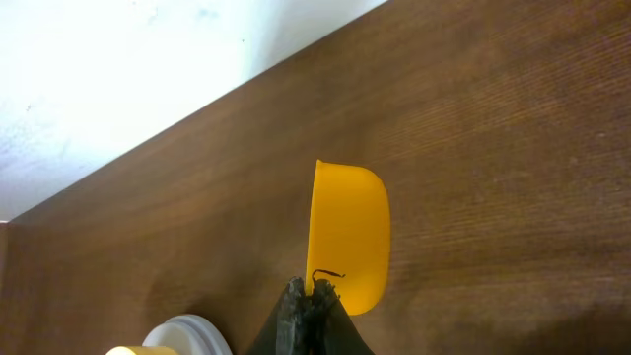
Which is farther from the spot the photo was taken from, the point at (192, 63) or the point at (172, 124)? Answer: Checking the point at (192, 63) against the point at (172, 124), the farther from the camera turns out to be the point at (172, 124).
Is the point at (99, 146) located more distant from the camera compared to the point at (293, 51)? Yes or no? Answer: Yes.
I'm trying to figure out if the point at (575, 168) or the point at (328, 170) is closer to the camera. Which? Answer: In the depth comparison of the point at (575, 168) and the point at (328, 170), the closer one is the point at (328, 170).
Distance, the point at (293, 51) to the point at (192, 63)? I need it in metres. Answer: The 3D distance between the point at (293, 51) and the point at (192, 63) comes to 0.109 m.
